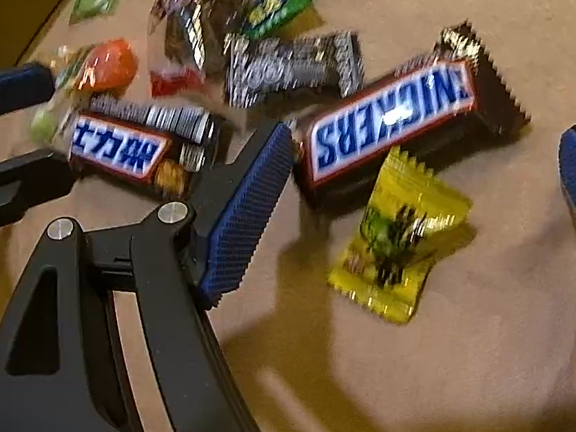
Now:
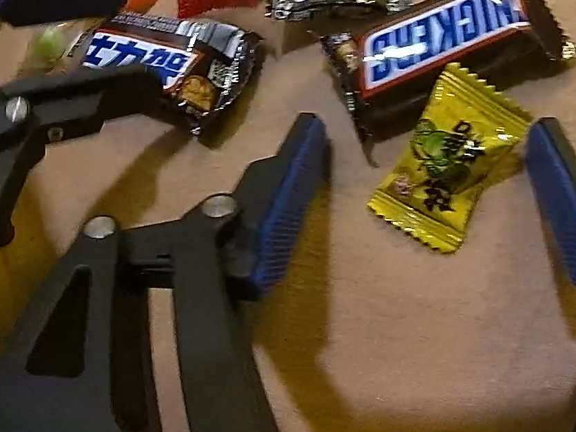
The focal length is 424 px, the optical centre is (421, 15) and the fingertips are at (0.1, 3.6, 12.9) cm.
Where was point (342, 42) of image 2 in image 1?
[293, 129]
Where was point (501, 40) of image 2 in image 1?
[443, 123]
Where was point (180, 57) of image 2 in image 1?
[152, 144]
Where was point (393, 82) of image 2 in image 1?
[338, 172]
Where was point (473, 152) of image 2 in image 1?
[416, 236]
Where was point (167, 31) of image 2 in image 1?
[139, 118]
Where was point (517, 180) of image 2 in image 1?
[467, 254]
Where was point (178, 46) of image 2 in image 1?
[150, 132]
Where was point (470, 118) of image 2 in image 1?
[413, 203]
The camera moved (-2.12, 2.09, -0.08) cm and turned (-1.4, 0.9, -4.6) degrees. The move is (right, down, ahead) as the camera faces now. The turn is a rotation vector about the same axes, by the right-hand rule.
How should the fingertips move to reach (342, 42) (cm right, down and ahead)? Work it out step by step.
In image 1: (293, 129)
Lens distortion: too large to triangulate
Depth by eye ≈ 12.3 cm
Right of the camera = (x − centre x) × depth / focal length = (342 − 421) × 12.3 / 424 = -2.3 cm
Down from the camera = (y − centre y) × depth / focal length = (42 − 15) × 12.3 / 424 = 0.8 cm
Offset = (right, down, depth) − fingertips = (-2.3, 0.8, 12.3) − (0.1, 3.6, 12.9) = (-2.4, -2.8, -0.6) cm
Is that point where the fingertips would close? no
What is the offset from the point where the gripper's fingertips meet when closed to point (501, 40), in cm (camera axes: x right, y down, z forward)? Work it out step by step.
In image 1: (443, 123)
Lens distortion: small
Without the rotation = (443, 123) rotated by (1.4, -0.9, 4.6) degrees = (428, 113)
Parallax in x = 428 − 501 = -73 px
Pixels from centre = 428 − 421 = 7 px
Depth = (focal length × move right − pixels from centre × move ahead) / parallax = (424 × (-2.12) − 7 × (-0.08)) / (-73) = (-898.88 − (-0.56)) / (-73) = -898.32 / (-73) = 12.3 cm
Right of the camera = (x − centre x) × depth / focal length = (501 − 421) × 12.3 / 424 = 2.3 cm
Down from the camera = (y − centre y) × depth / focal length = (40 − 15) × 12.3 / 424 = 0.7 cm
Offset = (right, down, depth) − fingertips = (2.3, 0.7, 12.3) − (0.1, 3.6, 12.9) = (2.2, -2.9, -0.6) cm
Is that point where the fingertips would close? no
